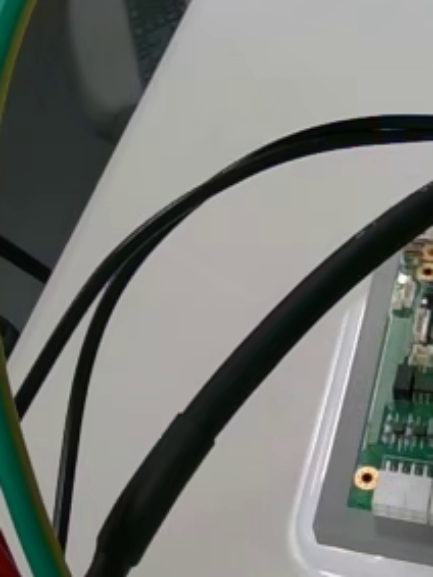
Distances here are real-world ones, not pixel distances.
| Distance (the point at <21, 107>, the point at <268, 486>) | 199.3 cm. |
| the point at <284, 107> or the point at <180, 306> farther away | The point at <284, 107>. |
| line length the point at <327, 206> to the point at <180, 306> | 13.0 cm. |
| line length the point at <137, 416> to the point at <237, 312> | 9.9 cm. |
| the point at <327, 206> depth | 58.9 cm. |
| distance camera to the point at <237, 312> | 54.3 cm. |
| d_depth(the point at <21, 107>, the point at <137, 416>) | 175.5 cm. |
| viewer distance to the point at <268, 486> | 45.2 cm. |
